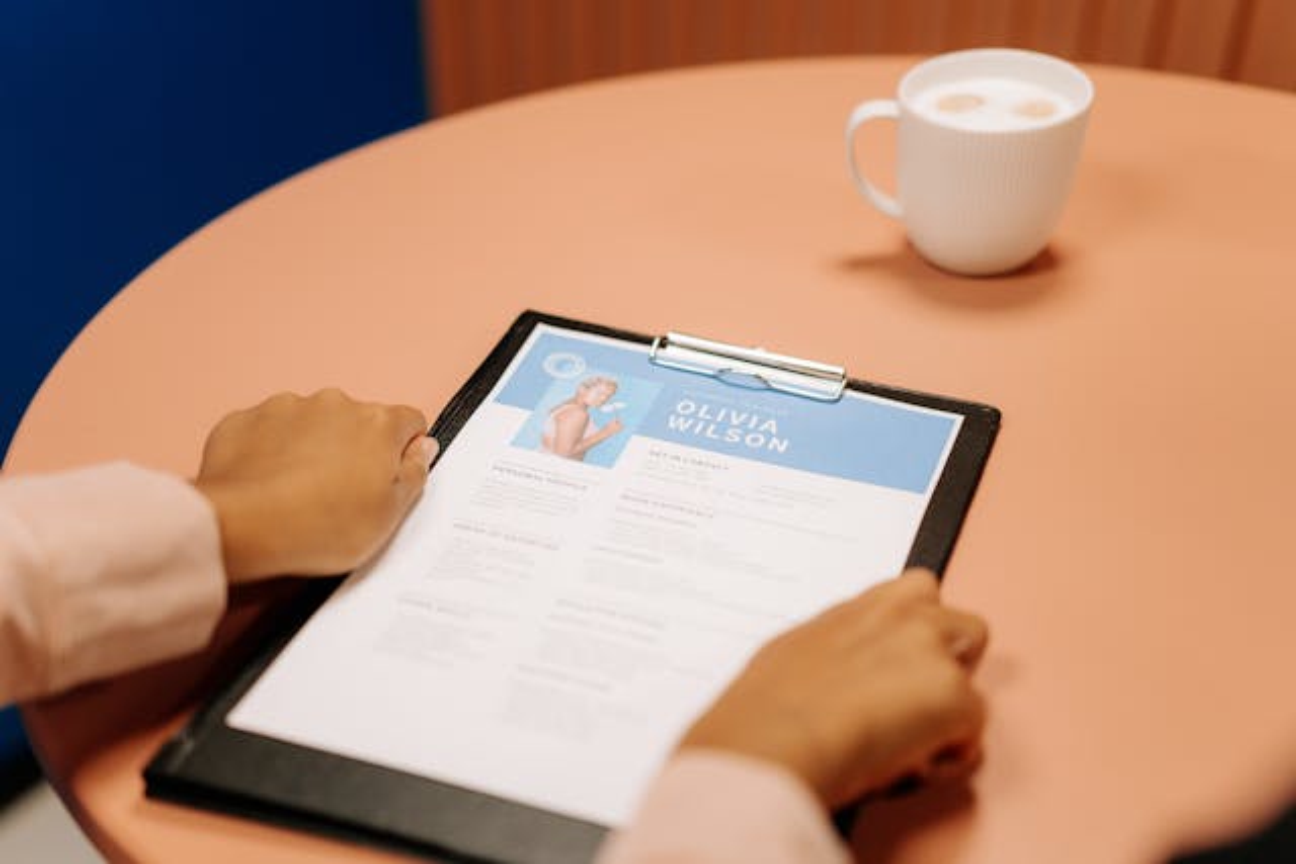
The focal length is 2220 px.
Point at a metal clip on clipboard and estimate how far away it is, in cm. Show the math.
Position in the image: (750, 367)
Edge pixels: (653, 347), (845, 387)
Size in pixels = sqrt((845 - 653)**2 + (387 - 347)**2) = 196 px
Real size ~ 9.0 cm
Depth = focal length * real size / size in pixels = 2220 * 9.0 / 196 = 101.9 cm
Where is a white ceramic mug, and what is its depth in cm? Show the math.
Position in the image: (983, 158)
Edge pixels: (920, 251), (1043, 55)
Size in pixels = sqrt((1043 - 920)**2 + (251 - 55)**2) = 231 px
Real size ~ 11.0 cm
Depth = focal length * real size / size in pixels = 2220 * 11.0 / 231 = 105.7 cm
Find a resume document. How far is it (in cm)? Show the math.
Position in the image: (598, 573)
Edge pixels: (252, 731), (956, 415)
Size in pixels = sqrt((956 - 252)**2 + (731 - 415)**2) = 772 px
Real size ~ 31.2 cm
Depth = focal length * real size / size in pixels = 2220 * 31.2 / 772 = 89.7 cm
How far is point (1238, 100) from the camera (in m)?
1.227
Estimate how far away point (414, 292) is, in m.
1.086
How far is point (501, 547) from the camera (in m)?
0.909
